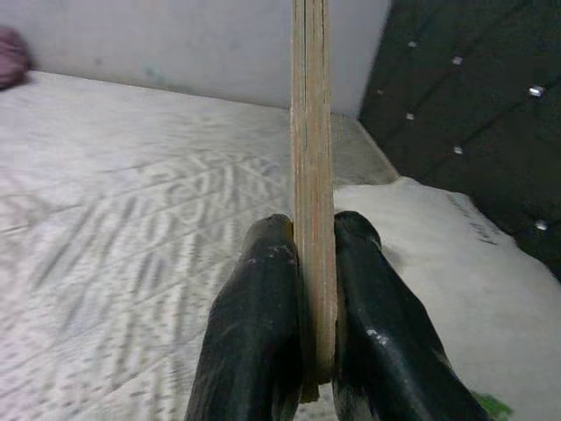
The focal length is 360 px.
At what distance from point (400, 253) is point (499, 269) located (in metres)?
0.129

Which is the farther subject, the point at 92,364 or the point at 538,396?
the point at 92,364

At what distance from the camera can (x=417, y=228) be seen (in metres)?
0.565

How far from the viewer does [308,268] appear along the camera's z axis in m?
0.072

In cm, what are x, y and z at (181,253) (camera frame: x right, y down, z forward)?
(-18.5, 8.1, 64.7)

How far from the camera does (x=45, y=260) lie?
1.899ft

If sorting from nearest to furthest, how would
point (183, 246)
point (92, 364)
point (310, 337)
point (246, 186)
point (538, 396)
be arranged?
point (310, 337) → point (538, 396) → point (92, 364) → point (183, 246) → point (246, 186)

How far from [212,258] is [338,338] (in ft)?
1.983

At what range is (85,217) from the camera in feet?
2.244

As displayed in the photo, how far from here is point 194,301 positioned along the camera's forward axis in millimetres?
564

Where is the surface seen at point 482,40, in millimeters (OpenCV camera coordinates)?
(443, -374, 791)

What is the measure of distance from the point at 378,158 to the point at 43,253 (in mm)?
942

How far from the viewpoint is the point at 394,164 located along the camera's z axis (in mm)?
1118

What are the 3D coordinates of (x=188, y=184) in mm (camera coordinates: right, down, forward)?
(-223, -58, 844)

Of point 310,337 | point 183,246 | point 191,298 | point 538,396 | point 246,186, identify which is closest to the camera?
point 310,337

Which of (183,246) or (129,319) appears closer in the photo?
(129,319)

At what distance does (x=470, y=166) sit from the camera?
0.789m

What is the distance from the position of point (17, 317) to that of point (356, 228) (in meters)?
0.572

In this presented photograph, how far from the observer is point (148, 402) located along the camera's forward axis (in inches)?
16.75

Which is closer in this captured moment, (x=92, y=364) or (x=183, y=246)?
(x=92, y=364)

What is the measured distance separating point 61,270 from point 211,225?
0.887ft

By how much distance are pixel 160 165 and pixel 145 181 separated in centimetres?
8.9

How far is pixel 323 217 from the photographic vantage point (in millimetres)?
75
